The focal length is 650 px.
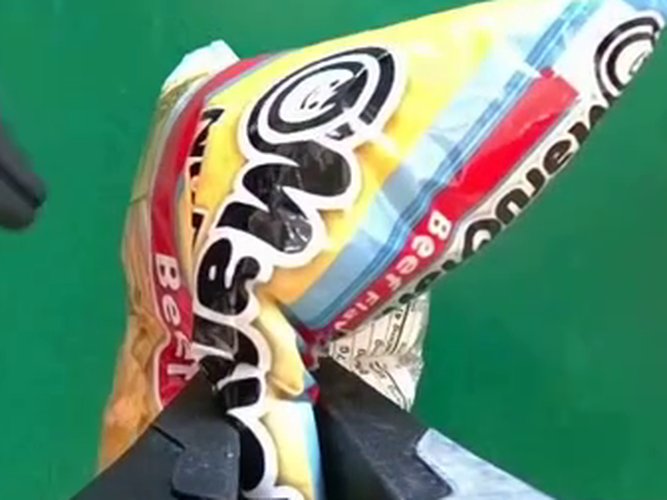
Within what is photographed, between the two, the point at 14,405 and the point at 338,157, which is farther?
the point at 14,405

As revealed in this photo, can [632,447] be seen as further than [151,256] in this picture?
Yes

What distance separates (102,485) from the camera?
0.196 ft

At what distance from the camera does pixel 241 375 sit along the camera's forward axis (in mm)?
81

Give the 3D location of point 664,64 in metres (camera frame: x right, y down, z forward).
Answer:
(0.090, -0.051, 0.199)

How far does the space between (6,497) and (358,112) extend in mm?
221

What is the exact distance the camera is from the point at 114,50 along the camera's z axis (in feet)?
0.852

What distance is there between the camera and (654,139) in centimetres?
19.5

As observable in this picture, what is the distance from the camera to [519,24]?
0.096 meters

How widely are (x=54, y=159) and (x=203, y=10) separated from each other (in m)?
0.086

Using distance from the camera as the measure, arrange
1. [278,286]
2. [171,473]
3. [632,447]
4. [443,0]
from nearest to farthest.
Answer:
[171,473] < [278,286] < [632,447] < [443,0]

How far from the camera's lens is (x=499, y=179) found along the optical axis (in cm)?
9.3

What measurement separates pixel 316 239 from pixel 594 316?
12.6cm

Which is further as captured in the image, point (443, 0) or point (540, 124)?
point (443, 0)

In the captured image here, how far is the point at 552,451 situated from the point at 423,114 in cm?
12.5

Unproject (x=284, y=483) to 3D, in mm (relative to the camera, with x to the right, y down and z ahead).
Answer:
(-6, 28, 75)

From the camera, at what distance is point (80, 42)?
267 millimetres

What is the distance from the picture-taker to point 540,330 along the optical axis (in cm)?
19.1

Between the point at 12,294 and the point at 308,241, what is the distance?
208 mm

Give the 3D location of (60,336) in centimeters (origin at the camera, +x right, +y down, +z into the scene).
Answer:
(-10.6, 3.4, 23.7)

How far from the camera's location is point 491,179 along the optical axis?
9.2 cm

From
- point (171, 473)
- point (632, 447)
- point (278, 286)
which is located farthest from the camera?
point (632, 447)

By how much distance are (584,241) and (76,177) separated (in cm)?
18.4
